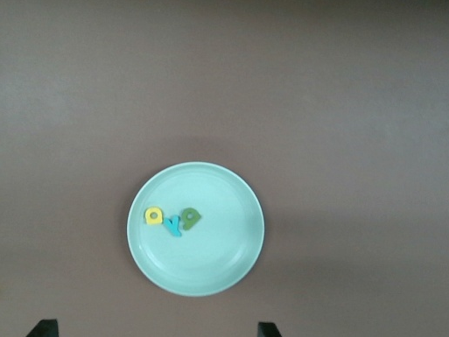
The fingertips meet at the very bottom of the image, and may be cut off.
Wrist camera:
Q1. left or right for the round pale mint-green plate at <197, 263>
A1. Right

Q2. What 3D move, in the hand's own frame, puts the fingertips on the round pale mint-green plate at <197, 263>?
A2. Right by 3.6cm / down by 7.1cm / forward by 35.3cm

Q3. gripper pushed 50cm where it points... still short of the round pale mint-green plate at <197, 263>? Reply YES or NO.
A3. NO

